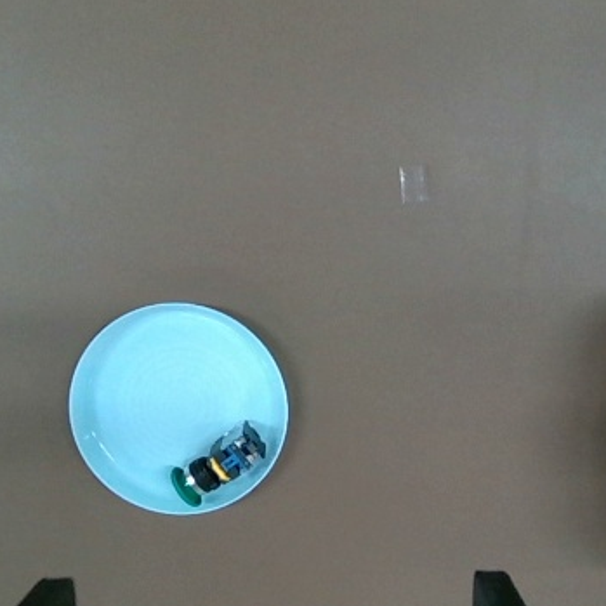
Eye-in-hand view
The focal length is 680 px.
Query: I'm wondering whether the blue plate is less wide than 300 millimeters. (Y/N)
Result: Y
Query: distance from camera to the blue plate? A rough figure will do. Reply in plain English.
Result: Around 579 millimeters.
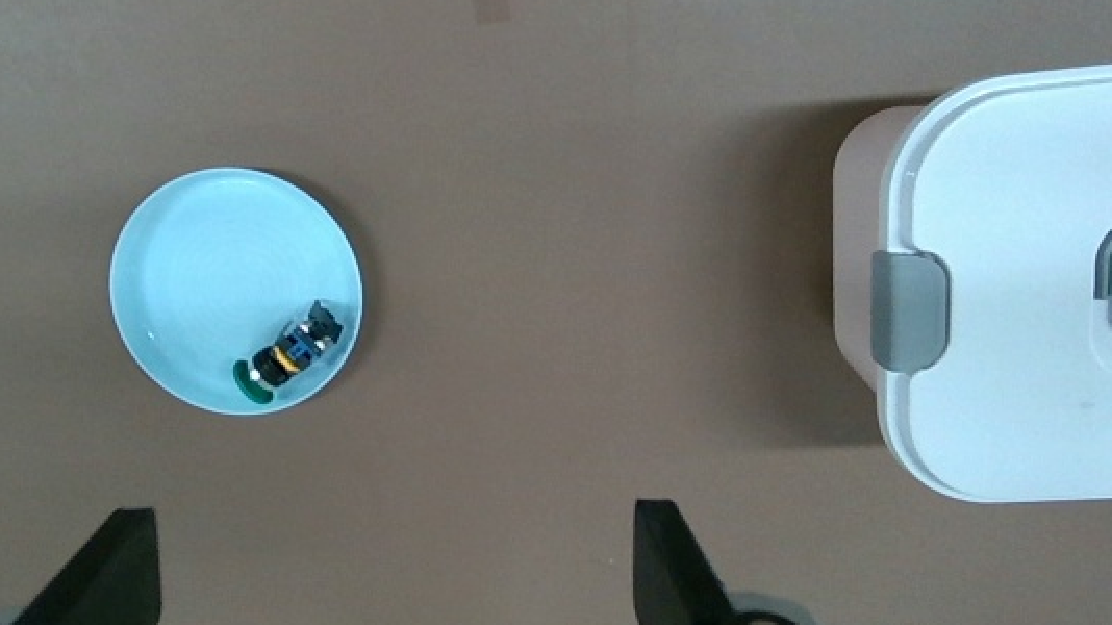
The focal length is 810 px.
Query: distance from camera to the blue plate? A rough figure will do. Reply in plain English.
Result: Around 593 millimeters.
